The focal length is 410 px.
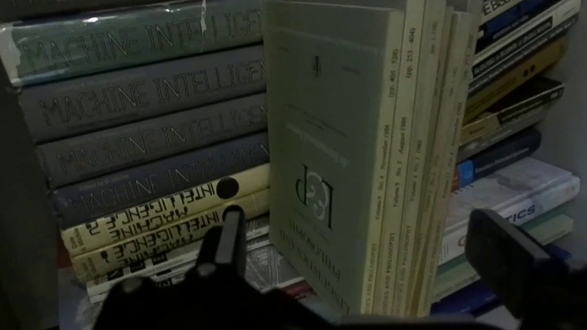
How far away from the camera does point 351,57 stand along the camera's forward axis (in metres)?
0.248

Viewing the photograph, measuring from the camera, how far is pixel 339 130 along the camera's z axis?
10.78 inches

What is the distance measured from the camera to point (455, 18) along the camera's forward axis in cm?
22.6

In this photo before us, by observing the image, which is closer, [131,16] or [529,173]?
[131,16]

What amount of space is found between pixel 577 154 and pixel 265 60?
1.569 ft

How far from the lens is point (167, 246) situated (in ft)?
1.284

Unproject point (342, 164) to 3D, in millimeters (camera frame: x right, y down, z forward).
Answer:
(33, 0, 279)

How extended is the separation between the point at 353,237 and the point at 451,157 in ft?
0.274

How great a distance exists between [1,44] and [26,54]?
15 millimetres

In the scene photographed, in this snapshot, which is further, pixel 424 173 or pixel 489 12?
pixel 489 12

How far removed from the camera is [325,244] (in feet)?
1.066

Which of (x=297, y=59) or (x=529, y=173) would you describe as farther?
(x=529, y=173)

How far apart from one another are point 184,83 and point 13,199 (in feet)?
0.940

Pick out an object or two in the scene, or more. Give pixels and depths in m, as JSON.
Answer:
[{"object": "book", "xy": [322, 123], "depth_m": 0.294}]

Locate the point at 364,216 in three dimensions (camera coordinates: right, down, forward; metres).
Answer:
(0.046, 0.034, 0.265)

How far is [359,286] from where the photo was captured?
28.4cm

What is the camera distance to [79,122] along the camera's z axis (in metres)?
0.312

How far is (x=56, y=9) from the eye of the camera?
0.280m
